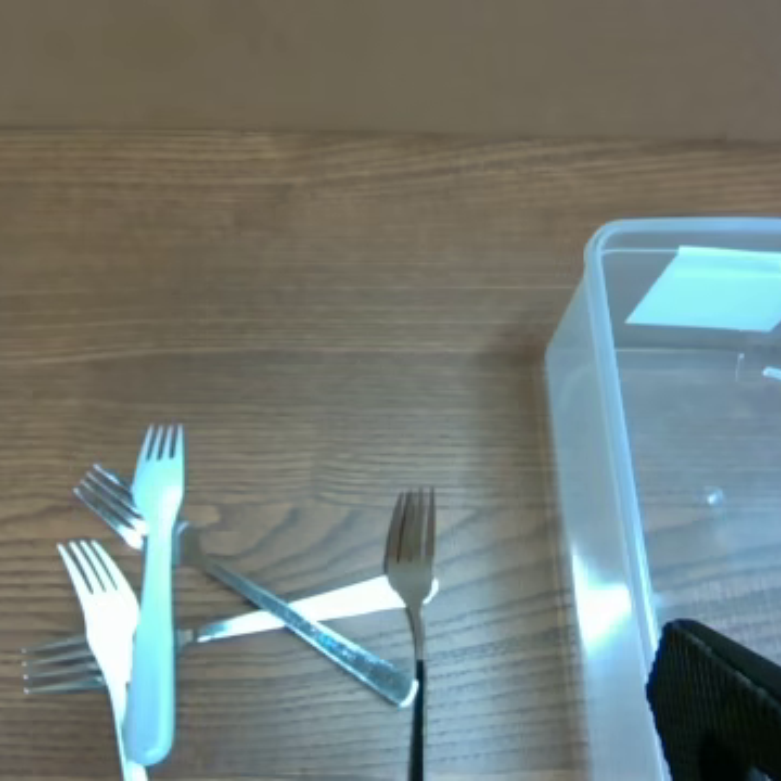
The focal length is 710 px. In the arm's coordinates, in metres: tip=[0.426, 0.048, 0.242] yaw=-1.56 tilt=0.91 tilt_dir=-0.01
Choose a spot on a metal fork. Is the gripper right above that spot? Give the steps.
Metal fork: at (408, 556)
Going straight down, the gripper lands at: (294, 704)
Error right in the image ≈ 0.056 m
Error up in the image ≈ 0.068 m
Image right, in the arm's axes = (cos(yaw), sin(yaw)) = (cos(-1.56), sin(-1.56)) = (0.011, -1.000)
Image up, in the arm's axes = (-sin(yaw), cos(yaw)) = (1.000, 0.011)
Move = error right × image right + error up × image up = 0.056 × (0.011, -1.000) + 0.068 × (1.000, 0.011) = (0.069, -0.055) m
Goal = tip + move = (0.426, 0.048) + (0.069, -0.055) = (0.495, -0.007) m
Distance to move = √(0.069² + (-0.055)²) = 0.088 m
Lined up (within 0.02 m)? 0.088 ≥ 0.02, so no
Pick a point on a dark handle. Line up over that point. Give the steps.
Dark handle: at (419, 708)
Going straight down, the gripper lands at: (294, 704)
Error right in the image ≈ 0.057 m
Error up in the image ≈ -0.001 m
Image right, in the arm's axes = (cos(yaw), sin(yaw)) = (cos(-1.56), sin(-1.56)) = (0.011, -1.000)
Image up, in the arm's axes = (-sin(yaw), cos(yaw)) = (1.000, 0.011)
Move = error right × image right + error up × image up = 0.057 × (0.011, -1.000) + (-0.001) × (1.000, 0.011) = (0.000, -0.057) m
Goal = tip + move = (0.426, 0.048) + (0.000, -0.057) = (0.426, -0.009) m
Distance to move = √(0.000² + (-0.057)²) = 0.057 m
Already lined up (within 0.02 m)? 0.057 ≥ 0.02, so no
